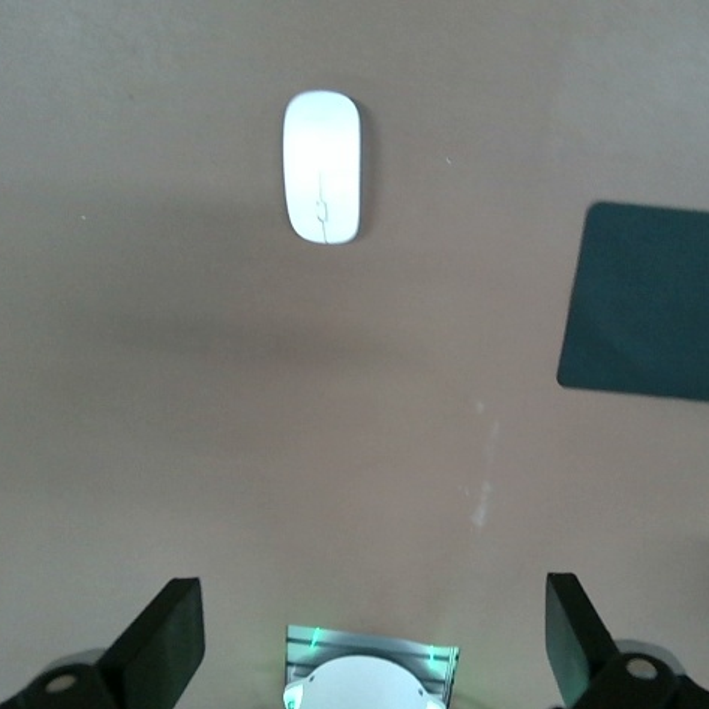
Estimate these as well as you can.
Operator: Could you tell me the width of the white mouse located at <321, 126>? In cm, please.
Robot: I'd estimate 5.9 centimetres.
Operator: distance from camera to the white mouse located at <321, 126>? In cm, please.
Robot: The depth is 43.8 centimetres.
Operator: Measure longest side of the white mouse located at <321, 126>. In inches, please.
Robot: It's about 4.5 inches long.
